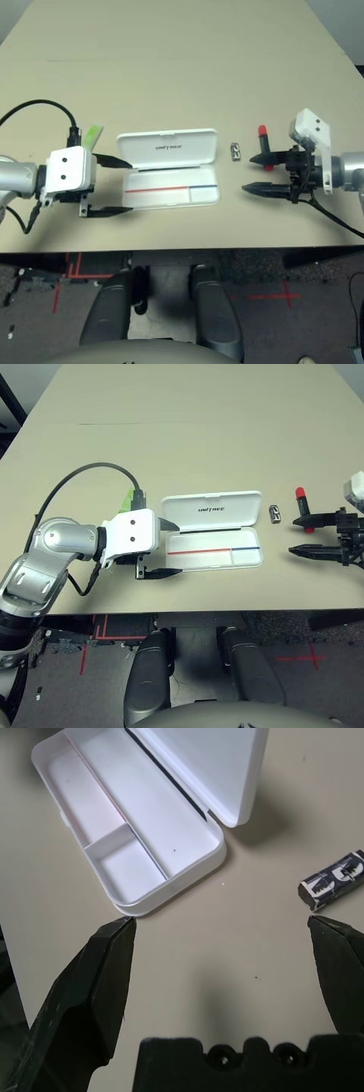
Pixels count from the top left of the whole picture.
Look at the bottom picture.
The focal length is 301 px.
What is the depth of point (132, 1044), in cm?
16.5
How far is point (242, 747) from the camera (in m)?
0.15
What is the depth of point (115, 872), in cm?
21.1
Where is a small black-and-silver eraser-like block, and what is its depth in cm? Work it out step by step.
Position in the image: (337, 880)
Edge pixels: (328, 866), (344, 892)
Apparent size = sqrt((344 - 328)^2 + (892 - 866)^2) = 31 px
Physical size: about 1.8 cm
Depth = focal length * physical size / apparent size = 301 * 1.8 / 31 = 17.5 cm
